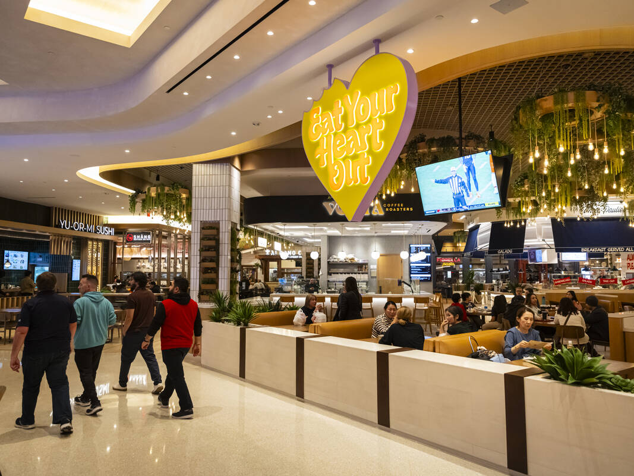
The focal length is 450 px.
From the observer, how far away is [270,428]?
175 inches

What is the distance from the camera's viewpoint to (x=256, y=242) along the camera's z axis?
53.1 ft

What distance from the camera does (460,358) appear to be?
4.03 metres

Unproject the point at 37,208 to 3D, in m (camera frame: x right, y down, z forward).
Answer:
(-10.02, -1.05, 16.07)

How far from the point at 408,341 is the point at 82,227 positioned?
663 inches

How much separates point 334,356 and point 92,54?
5323 mm

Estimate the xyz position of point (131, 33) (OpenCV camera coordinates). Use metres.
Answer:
(-2.56, -2.81, 6.17)

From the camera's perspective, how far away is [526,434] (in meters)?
3.31

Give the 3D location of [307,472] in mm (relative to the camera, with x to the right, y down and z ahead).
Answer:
(-73, 1815, 3461)

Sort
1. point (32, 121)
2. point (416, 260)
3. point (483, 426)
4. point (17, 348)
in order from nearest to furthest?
point (483, 426) < point (17, 348) < point (32, 121) < point (416, 260)

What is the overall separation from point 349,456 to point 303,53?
434 cm

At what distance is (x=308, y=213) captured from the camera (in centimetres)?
1288

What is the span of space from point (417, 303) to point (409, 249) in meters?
5.16

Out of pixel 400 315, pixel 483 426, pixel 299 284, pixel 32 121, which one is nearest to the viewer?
pixel 483 426

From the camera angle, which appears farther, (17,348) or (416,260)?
(416,260)

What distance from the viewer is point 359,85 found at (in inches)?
163

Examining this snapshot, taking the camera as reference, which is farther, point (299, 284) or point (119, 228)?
point (119, 228)

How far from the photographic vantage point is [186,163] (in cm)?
1147

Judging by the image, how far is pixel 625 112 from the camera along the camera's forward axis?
20.0 feet

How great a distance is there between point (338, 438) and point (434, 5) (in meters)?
4.06

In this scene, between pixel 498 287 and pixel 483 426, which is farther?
pixel 498 287

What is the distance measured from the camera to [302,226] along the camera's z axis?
48.4 feet

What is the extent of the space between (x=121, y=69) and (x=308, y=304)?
192 inches
